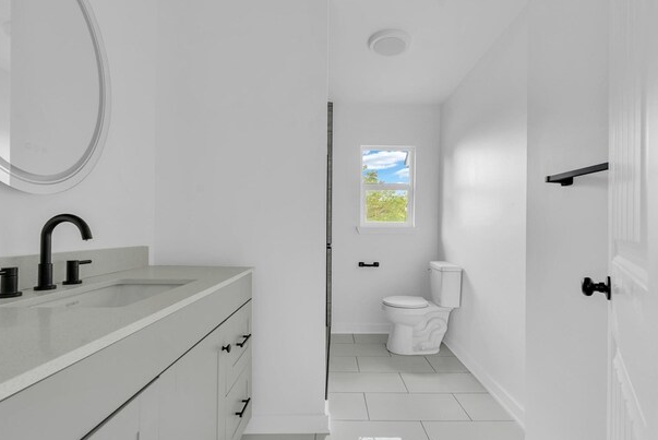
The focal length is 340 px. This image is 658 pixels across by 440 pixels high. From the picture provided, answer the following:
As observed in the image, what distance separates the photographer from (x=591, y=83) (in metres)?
1.17

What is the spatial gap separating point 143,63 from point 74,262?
114 centimetres

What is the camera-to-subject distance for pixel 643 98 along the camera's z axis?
436 mm

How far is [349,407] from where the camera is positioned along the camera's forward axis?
214cm

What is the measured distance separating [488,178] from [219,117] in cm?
191

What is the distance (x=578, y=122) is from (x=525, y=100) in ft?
3.04

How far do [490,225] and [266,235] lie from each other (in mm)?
1636

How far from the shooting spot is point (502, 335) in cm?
227

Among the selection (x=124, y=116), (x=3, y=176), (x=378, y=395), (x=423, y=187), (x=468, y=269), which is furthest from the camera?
(x=423, y=187)

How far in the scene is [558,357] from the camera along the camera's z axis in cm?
133

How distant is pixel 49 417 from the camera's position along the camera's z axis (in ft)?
1.72

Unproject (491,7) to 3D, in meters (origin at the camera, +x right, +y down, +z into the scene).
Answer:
(1.02, -1.33, 2.14)

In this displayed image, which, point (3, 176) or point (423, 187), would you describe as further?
point (423, 187)

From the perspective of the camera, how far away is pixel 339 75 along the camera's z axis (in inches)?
123

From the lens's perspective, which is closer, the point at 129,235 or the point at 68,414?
the point at 68,414

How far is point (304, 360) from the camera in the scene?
1898 mm

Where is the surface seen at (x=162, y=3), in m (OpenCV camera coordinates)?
(-0.92, -1.20, 1.94)

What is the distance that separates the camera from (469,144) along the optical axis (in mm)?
2908

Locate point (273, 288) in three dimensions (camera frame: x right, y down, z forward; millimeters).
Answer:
(-309, 384, 1914)

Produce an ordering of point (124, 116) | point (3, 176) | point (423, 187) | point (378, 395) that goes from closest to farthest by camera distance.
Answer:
point (3, 176), point (124, 116), point (378, 395), point (423, 187)

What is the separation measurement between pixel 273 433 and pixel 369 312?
2.00 metres

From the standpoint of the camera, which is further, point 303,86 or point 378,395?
point 378,395

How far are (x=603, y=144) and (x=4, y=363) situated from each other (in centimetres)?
159
